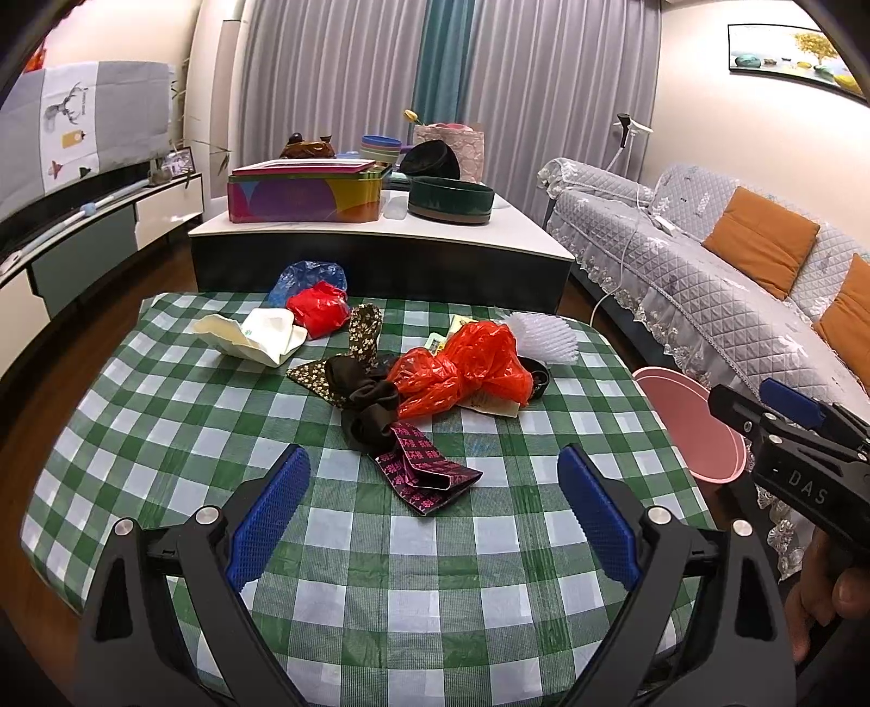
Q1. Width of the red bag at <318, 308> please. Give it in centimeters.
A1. ~6.7 cm

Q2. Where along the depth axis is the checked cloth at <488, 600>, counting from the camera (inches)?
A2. ~6.8 in

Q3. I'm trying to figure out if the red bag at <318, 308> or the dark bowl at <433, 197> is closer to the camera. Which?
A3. the red bag

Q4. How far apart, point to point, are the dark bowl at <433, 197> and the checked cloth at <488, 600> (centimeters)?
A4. ~49.5 cm

